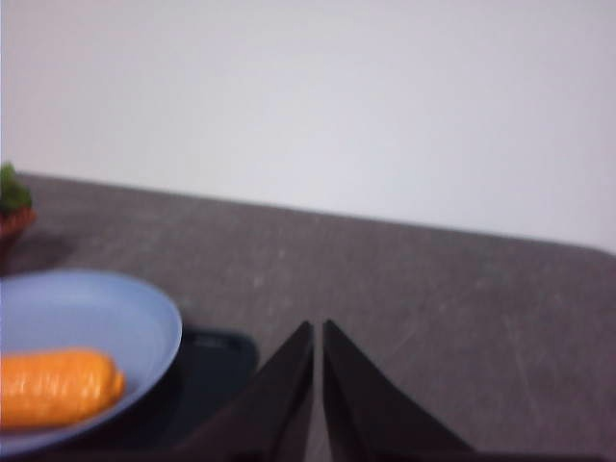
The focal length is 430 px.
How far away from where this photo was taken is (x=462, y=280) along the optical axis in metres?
0.558

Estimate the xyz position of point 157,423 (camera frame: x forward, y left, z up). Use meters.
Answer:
(0.293, 0.106, -0.131)

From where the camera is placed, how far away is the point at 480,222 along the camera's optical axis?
0.714 meters

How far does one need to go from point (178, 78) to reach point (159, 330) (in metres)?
0.438

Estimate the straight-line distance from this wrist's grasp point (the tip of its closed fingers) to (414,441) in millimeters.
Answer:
58

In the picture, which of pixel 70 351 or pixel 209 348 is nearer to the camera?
pixel 70 351

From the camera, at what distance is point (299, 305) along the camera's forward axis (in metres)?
0.457

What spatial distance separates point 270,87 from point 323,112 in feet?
0.287

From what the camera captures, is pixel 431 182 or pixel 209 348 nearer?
pixel 209 348

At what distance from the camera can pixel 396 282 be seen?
0.530 m

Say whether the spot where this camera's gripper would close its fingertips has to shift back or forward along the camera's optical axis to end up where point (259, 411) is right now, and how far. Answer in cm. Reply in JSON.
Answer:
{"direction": "back", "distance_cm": 4.8}

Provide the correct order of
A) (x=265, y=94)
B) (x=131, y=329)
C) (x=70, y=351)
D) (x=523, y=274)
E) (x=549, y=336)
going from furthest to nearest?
(x=265, y=94), (x=523, y=274), (x=549, y=336), (x=131, y=329), (x=70, y=351)

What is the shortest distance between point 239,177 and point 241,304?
0.316 m

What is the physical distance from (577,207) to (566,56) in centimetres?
23.3

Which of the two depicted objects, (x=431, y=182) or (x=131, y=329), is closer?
(x=131, y=329)

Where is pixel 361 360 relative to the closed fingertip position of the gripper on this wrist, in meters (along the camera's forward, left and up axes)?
(-0.028, -0.009, 0.001)

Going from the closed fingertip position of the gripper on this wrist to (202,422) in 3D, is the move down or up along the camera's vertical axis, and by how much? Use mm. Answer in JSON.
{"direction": "down", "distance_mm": 103}

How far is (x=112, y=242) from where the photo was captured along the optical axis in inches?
21.26

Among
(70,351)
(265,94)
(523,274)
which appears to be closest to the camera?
(70,351)

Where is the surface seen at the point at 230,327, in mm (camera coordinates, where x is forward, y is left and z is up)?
(407, 80, -92)

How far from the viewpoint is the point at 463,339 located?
1.425 feet

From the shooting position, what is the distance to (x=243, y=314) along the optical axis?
430 millimetres

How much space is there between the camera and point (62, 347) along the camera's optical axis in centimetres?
34.6

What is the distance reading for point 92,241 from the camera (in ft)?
1.761

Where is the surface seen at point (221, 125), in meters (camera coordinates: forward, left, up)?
(0.681, 0.147, 0.163)

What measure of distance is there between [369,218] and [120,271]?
1.300 ft

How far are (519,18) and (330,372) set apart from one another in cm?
65.4
